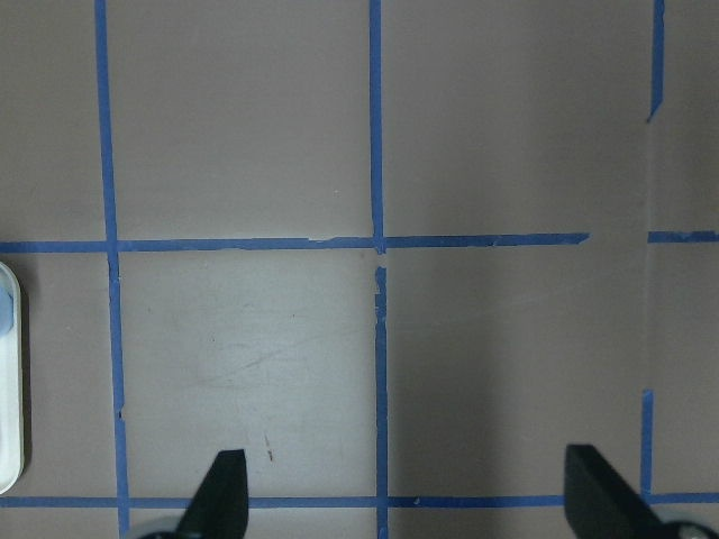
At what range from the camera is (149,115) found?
1.504 ft

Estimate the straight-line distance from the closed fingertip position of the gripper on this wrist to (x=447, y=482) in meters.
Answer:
0.351

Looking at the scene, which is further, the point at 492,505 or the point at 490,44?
the point at 492,505

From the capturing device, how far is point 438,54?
45.1cm

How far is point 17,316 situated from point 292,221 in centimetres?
26.1

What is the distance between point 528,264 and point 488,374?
105 mm

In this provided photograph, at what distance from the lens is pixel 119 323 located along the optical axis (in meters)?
0.472

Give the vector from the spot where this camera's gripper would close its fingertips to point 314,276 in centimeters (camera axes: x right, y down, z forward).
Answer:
(-5.6, -5.3, 30.6)

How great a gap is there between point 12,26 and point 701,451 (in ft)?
2.373

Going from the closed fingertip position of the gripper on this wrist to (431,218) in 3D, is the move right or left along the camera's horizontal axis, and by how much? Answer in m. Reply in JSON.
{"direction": "right", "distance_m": 0.049}

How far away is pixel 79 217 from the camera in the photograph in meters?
0.466

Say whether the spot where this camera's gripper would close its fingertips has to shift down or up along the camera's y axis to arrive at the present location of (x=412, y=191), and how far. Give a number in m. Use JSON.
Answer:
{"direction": "up", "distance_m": 0.128}

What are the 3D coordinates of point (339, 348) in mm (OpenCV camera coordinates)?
(-21, 70, 470)

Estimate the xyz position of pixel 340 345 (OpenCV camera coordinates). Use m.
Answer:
(-0.020, 0.067, 0.470)

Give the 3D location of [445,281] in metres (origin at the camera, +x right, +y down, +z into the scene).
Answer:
(0.074, 0.009, 0.464)

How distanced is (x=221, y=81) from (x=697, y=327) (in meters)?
0.474

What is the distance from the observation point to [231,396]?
1.559 ft

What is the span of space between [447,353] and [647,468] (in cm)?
21.1

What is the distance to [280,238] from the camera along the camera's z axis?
0.464 m

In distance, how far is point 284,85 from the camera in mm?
455

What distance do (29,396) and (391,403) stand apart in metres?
0.333

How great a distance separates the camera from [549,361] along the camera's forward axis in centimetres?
46.8

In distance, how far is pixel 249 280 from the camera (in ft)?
1.533
